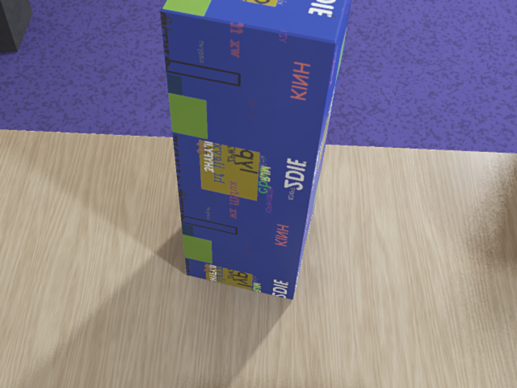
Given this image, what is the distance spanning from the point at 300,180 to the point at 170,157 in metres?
0.180

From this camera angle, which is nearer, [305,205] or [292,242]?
[305,205]

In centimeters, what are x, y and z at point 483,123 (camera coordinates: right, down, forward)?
(52.0, -16.3, 149.6)

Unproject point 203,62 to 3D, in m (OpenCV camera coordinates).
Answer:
(-0.022, -0.053, 0.263)

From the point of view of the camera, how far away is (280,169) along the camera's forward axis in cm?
30.3

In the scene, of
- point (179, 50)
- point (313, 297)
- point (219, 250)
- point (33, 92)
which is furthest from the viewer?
point (33, 92)

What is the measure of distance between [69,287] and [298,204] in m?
0.165

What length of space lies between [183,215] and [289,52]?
0.444ft

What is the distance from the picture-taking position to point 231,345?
379 millimetres

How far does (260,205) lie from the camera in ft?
1.082

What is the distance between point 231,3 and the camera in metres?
0.251

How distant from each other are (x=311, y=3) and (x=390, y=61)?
1.421 metres

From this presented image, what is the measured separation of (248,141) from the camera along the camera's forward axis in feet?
0.962

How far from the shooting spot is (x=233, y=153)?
0.302 m

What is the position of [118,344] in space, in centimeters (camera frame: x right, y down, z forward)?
(-8.2, 8.8, 37.7)

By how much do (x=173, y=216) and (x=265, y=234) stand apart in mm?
104

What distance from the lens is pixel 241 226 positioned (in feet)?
1.144

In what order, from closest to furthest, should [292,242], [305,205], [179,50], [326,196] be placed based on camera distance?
[179,50]
[305,205]
[292,242]
[326,196]

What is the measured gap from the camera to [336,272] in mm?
411

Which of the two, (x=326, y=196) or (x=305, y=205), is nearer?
(x=305, y=205)

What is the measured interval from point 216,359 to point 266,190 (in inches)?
4.53

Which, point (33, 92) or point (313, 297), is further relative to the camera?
point (33, 92)

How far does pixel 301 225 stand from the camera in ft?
1.096
